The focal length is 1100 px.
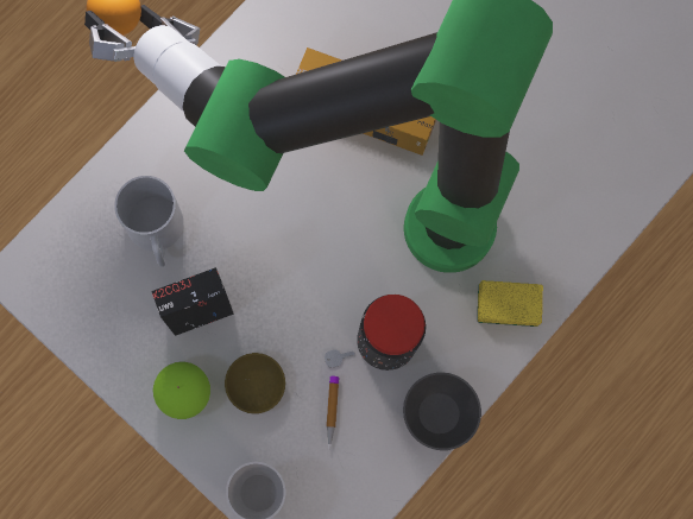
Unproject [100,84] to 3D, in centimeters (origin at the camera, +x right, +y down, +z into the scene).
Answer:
(-58.8, -41.9, 261.2)

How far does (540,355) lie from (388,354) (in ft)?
3.713

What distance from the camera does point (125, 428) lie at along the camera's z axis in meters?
2.434

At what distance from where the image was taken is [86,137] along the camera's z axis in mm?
2582

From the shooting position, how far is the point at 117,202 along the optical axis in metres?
1.512

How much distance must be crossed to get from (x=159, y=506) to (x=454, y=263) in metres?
1.134

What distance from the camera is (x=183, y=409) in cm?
148.8

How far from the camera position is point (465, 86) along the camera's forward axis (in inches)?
39.44

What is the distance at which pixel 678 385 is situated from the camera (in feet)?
8.183

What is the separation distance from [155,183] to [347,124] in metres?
0.512

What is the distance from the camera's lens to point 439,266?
1.575 metres

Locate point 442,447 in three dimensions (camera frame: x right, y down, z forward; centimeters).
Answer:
(13.2, 25.7, 151.9)

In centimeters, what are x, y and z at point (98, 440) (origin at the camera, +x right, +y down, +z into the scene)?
(-55.3, 40.3, 242.6)

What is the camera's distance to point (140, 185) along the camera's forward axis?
155.1 centimetres

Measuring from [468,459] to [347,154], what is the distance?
103.4cm

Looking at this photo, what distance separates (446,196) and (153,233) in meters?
0.413

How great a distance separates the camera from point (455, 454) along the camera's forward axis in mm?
2445
